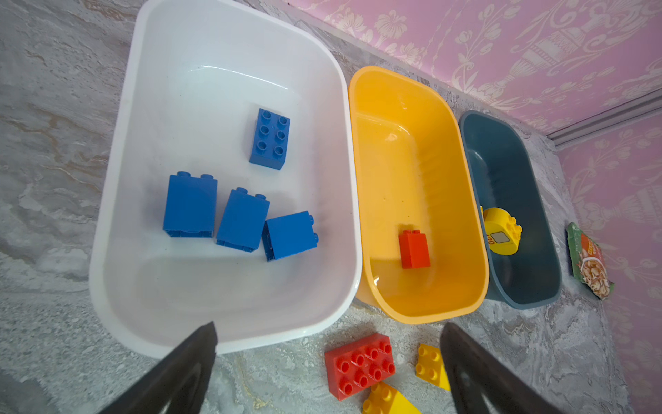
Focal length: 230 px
If we keep only the pixel columns to the right of the yellow brick at column 431, row 371's center, is the blue lego at column 189, row 217's center kept? No.
After a quarter turn to the right, which edge would the yellow brick at column 431, row 371 be closer to, the bottom or top? Bottom.
A curtain drawn sideways across the camera's view hides the blue lego at column 189, row 217 sooner than the small red lego at column 414, row 255. Was it drawn from the left or right? Left.
